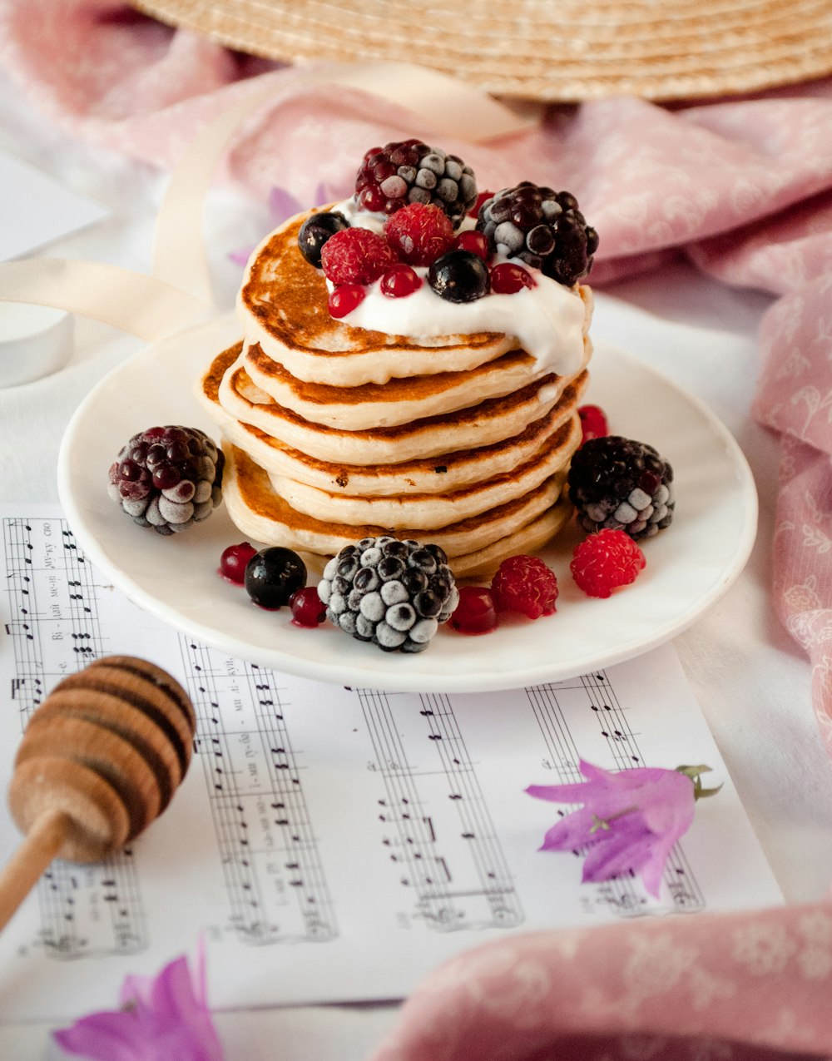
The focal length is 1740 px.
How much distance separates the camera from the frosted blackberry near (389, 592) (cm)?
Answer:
45.8 cm.
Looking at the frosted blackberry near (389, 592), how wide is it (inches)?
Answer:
1.5 in.
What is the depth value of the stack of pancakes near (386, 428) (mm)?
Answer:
486 mm.
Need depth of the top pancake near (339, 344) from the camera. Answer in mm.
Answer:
482 mm.
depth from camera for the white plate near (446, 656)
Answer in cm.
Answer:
46.3 cm.
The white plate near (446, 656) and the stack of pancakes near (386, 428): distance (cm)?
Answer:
6.8 cm.
